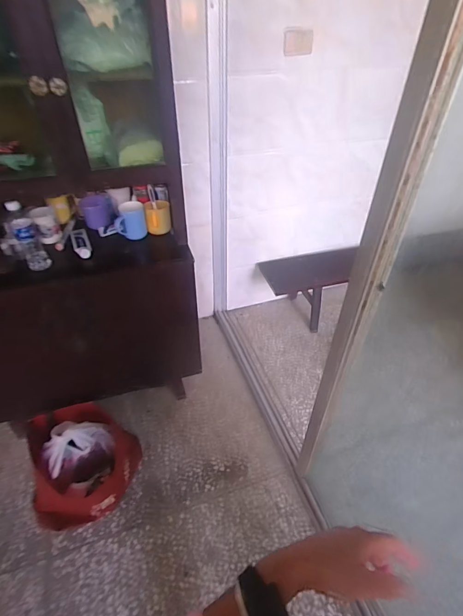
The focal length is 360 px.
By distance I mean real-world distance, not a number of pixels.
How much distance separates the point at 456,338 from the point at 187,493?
157.3 cm

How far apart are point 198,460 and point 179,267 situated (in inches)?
30.87

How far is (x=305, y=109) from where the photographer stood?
160.7cm

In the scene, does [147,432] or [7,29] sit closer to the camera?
[7,29]

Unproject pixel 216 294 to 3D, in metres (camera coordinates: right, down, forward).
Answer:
(-0.087, -0.076, 2.079)

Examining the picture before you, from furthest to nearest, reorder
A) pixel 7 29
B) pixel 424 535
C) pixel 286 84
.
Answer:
pixel 286 84 > pixel 424 535 > pixel 7 29

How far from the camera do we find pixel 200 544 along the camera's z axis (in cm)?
122.5

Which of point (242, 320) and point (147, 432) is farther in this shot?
point (242, 320)

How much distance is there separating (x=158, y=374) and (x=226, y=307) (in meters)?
0.700

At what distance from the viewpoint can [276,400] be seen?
169.7 cm

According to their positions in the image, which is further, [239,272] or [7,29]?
[239,272]

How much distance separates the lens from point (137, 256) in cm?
129.9

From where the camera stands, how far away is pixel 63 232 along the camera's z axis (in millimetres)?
1304

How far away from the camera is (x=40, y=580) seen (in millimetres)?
1104

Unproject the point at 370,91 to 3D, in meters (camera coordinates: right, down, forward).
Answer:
(0.615, -0.963, 1.594)

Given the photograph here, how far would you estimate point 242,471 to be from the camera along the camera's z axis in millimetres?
1433

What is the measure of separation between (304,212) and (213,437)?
1.225m

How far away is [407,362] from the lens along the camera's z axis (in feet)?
6.100

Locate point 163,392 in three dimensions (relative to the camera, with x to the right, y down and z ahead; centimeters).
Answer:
(-30.4, 37.9, 161.8)

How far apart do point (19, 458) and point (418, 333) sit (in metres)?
1.950

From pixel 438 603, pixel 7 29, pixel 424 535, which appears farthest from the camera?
pixel 424 535

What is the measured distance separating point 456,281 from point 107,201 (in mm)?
1840

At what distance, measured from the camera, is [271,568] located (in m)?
0.363
